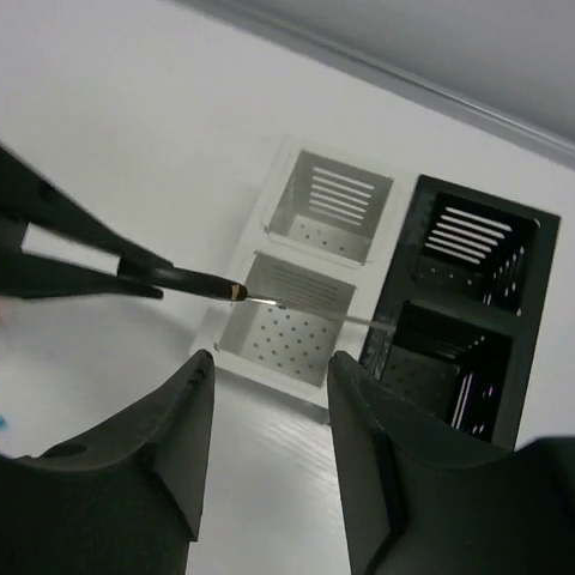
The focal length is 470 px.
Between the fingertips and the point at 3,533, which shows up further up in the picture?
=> the fingertips
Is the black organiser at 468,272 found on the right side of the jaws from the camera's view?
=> yep
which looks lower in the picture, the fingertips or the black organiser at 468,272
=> the fingertips
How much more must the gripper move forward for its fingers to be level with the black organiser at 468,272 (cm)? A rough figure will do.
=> about 20 centimetres
